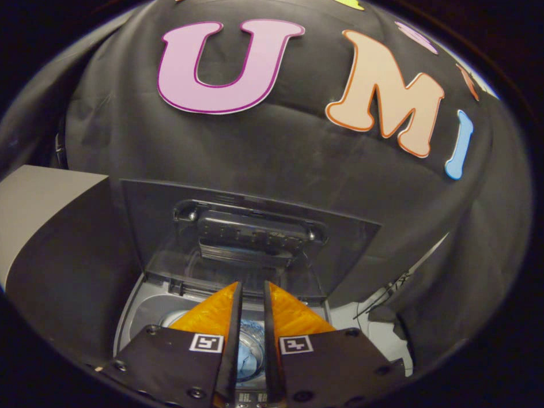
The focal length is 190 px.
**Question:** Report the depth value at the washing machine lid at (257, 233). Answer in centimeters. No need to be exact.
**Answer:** 22

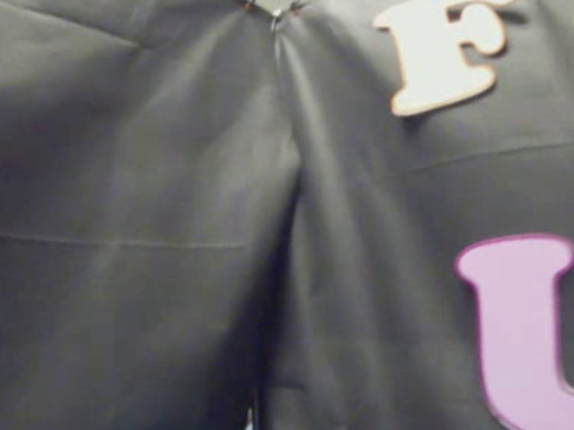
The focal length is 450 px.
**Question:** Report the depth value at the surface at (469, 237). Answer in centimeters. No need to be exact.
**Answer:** 56

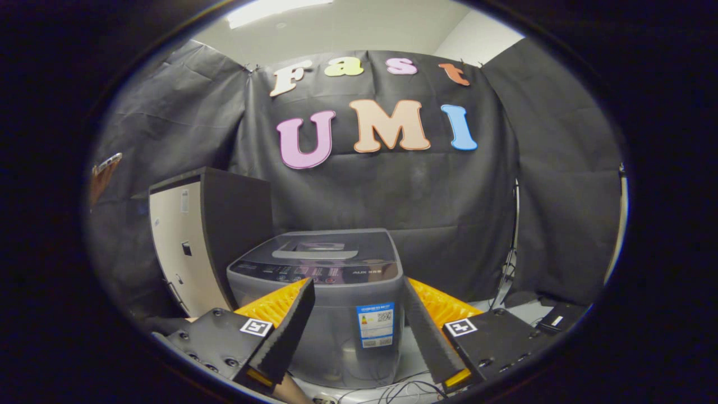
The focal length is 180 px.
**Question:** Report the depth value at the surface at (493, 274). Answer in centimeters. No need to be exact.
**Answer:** 79

